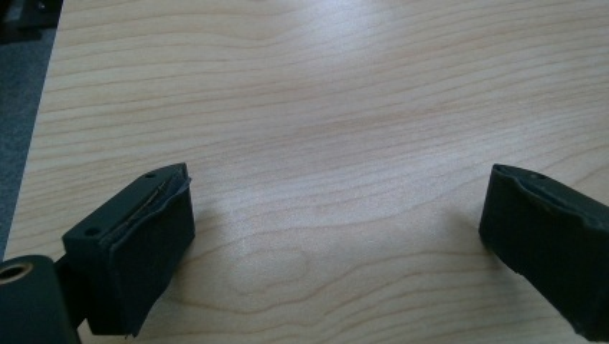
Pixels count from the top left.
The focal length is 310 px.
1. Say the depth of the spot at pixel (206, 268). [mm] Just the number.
95
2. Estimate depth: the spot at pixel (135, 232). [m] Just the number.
0.064
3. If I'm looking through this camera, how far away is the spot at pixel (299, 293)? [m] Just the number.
0.092
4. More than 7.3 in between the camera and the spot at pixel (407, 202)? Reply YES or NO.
NO
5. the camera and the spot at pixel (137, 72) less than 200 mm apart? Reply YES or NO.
YES
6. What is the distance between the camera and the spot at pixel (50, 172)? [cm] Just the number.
11.0
